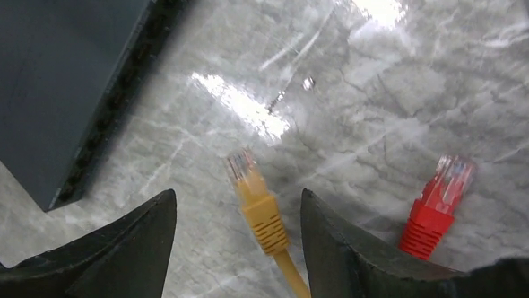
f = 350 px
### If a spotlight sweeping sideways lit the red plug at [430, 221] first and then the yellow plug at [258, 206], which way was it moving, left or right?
Left

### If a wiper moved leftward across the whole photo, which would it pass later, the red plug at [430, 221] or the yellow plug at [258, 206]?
The yellow plug

